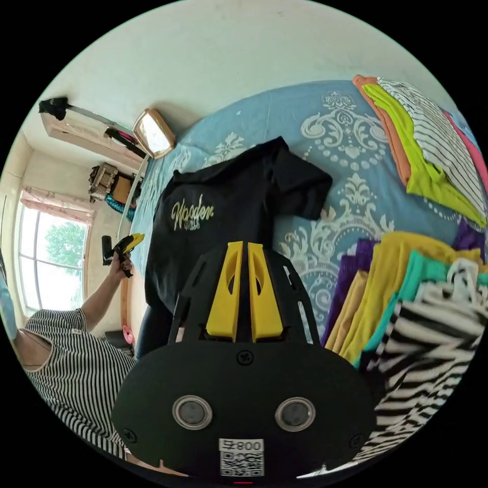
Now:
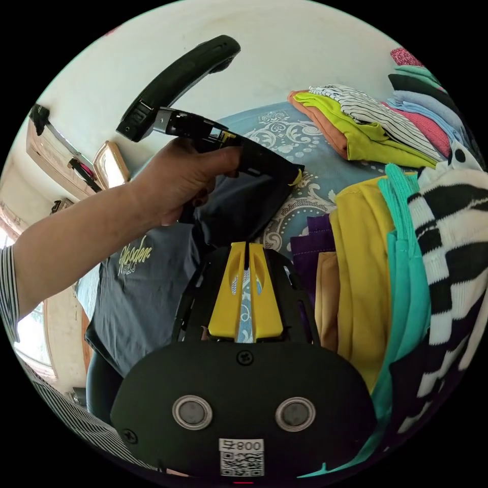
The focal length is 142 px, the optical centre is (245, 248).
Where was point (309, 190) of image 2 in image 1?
[366, 209]
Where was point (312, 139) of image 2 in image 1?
[379, 147]
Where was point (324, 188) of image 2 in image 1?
[378, 211]
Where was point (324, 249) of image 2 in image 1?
[362, 269]
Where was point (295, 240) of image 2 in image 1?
[345, 257]
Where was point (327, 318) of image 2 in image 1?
[348, 314]
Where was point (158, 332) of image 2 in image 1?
hidden
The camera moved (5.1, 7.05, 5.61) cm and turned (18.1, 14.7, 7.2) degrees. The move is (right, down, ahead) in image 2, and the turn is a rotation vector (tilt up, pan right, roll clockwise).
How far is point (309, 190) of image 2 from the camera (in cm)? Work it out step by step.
Match in image 1: (366, 209)
Lens distortion: too large to triangulate
Estimated depth ≈ 19.7 cm
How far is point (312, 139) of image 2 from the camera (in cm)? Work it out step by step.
Match in image 1: (379, 147)
Lens distortion: too large to triangulate
Estimated depth ≈ 24.4 cm
